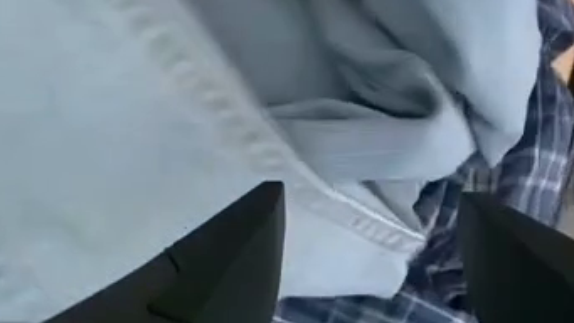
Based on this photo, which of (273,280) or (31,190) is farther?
(31,190)

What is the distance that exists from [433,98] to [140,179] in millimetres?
89

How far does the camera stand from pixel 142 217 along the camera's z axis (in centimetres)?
15.6

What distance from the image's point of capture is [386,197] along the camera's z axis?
174 millimetres

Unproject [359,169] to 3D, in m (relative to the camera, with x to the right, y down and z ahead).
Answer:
(0.022, 0.002, 0.163)

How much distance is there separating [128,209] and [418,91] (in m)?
0.092

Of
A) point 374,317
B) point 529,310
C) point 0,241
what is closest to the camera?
point 529,310

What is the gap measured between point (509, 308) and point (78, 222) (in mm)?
114

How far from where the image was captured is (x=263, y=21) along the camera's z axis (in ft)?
0.585

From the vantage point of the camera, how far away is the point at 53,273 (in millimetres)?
153

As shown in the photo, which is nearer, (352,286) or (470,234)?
(470,234)

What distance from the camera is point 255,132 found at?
0.157 metres

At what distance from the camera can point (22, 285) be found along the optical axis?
0.152 m

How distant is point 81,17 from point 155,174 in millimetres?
51

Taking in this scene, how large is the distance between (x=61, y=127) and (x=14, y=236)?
3.2cm

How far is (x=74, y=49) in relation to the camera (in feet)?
0.519

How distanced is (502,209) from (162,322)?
0.201 ft

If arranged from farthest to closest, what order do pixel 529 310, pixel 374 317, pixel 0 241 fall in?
pixel 374 317, pixel 0 241, pixel 529 310

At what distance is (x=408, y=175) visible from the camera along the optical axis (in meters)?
0.168

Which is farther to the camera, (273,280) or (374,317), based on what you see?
(374,317)

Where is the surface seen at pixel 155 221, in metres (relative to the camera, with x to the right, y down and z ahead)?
(-0.036, 0.016, 0.157)

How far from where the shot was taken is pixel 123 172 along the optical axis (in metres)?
0.156

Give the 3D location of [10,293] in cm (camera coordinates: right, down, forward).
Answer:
(-7.3, 3.5, 15.1)
